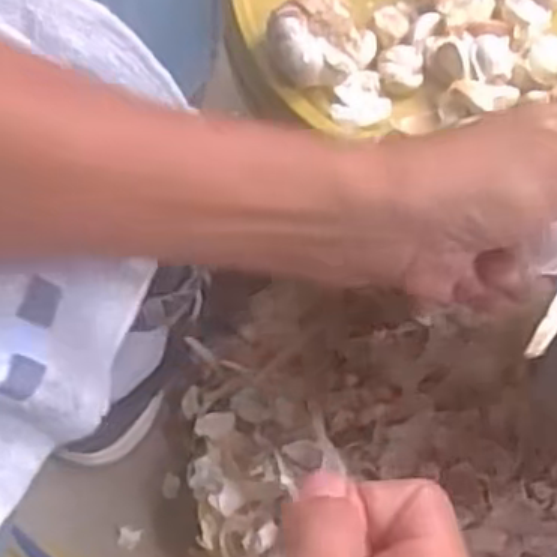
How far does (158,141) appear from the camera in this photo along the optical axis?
13.81 inches

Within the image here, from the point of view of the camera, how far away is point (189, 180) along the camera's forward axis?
13.89 inches

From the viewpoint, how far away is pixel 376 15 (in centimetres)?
56.8

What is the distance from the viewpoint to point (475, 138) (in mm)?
366

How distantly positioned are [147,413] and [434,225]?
46.4 cm

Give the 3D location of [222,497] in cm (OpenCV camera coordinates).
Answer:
(-4.3, 17.1, 72.2)

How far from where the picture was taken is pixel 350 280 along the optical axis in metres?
0.388

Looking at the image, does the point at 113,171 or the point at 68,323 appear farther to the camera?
the point at 68,323

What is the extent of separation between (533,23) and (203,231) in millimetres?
301

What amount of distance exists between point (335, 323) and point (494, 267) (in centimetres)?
38.9

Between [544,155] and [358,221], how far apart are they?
0.076m

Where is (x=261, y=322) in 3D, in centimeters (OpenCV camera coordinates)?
(-1.4, 3.9, 83.0)

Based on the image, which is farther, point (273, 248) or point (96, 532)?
point (96, 532)

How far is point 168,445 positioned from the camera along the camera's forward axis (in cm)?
81.4

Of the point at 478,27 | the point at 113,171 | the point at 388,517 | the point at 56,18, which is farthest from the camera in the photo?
the point at 478,27

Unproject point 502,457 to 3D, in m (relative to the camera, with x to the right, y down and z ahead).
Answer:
(0.159, 0.127, 0.644)

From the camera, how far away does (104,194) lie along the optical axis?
34.9 cm

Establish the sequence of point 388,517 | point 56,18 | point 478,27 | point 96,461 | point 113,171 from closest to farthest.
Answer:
point 388,517 → point 113,171 → point 56,18 → point 478,27 → point 96,461

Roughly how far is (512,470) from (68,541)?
392 millimetres

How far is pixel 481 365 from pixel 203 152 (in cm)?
40.4

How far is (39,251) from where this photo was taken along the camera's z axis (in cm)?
36.4

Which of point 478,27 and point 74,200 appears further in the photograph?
point 478,27

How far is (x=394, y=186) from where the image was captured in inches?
14.07
